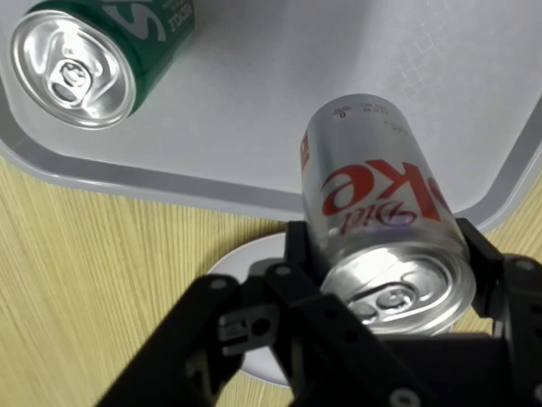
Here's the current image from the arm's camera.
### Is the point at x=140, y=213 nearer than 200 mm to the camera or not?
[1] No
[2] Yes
[1]

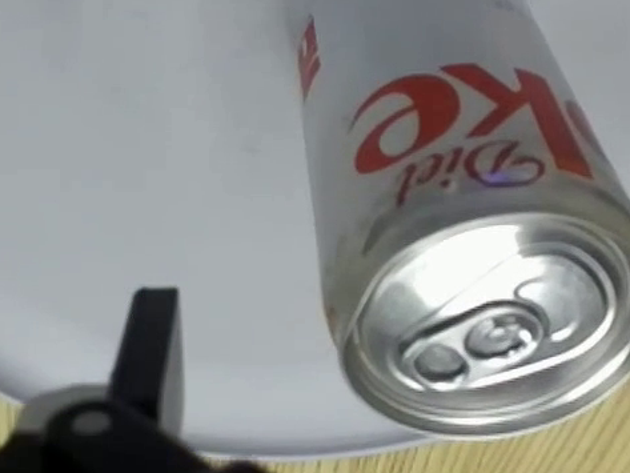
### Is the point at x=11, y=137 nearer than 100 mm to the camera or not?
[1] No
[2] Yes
[1]

